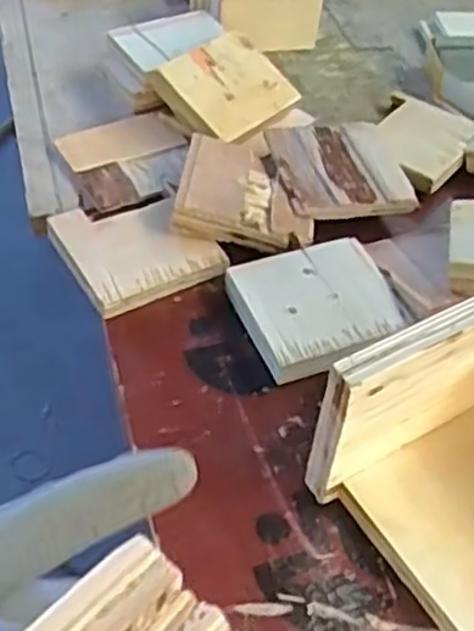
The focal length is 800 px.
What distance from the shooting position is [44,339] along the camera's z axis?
128.0 cm

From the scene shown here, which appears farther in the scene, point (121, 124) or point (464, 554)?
point (121, 124)

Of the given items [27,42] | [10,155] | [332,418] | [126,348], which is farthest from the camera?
[10,155]

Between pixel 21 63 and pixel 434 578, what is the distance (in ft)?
1.67

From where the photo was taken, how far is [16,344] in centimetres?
127.7

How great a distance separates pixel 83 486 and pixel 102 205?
290 mm

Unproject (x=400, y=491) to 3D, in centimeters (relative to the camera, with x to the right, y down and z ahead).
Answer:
(8.0, 8.5, 39.7)

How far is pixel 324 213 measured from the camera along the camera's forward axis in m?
0.52

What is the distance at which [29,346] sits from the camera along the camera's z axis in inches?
50.16

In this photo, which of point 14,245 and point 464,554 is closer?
point 464,554

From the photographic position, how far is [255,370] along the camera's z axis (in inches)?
18.05

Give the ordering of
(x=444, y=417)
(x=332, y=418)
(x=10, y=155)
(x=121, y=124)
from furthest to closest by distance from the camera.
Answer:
(x=10, y=155), (x=121, y=124), (x=444, y=417), (x=332, y=418)

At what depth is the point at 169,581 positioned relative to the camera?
0.701 ft

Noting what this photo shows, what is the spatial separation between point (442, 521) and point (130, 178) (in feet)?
1.02

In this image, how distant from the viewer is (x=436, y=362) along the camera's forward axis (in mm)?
369

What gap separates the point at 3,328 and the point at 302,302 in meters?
0.91

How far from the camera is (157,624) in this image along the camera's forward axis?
8.17 inches

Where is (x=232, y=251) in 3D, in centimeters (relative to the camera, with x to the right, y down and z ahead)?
(-0.3, -4.1, 51.3)

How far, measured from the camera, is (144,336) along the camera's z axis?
47.6 centimetres

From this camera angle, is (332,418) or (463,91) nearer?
(332,418)

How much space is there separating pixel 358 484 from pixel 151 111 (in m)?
0.35

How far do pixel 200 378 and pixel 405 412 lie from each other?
0.12 m

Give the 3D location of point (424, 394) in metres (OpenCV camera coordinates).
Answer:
(0.090, 0.037, 0.383)
